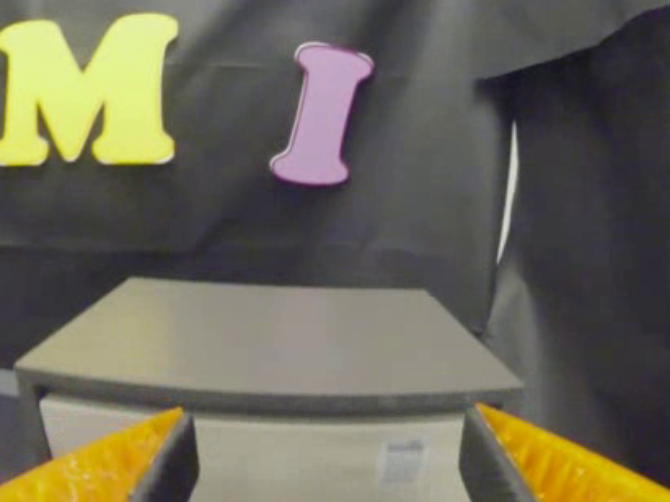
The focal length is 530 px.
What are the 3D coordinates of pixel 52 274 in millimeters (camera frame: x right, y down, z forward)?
(-464, 53, 777)

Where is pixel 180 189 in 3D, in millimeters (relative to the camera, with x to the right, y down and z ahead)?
(-239, -106, 783)

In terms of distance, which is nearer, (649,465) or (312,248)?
(649,465)

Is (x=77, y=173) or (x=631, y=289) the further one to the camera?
(x=77, y=173)

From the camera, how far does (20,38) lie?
673 millimetres

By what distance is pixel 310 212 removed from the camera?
0.825 m

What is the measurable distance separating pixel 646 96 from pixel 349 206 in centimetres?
47.6

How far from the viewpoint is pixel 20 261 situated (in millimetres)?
764

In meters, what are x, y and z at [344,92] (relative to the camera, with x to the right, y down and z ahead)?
(0.015, -0.280, 0.777)

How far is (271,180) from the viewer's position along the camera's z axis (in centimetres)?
80.2

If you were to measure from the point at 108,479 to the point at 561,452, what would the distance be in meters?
0.113

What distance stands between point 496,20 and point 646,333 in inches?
22.69

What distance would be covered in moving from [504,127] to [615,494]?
765 mm

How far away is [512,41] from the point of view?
2.343ft

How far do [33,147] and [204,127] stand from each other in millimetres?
287

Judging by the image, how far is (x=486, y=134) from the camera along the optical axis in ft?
2.528

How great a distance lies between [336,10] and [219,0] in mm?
186

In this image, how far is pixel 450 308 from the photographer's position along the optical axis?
83.0cm

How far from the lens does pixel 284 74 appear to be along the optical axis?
0.761m

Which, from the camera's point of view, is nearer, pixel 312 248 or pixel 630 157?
pixel 630 157

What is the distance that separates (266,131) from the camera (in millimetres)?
777
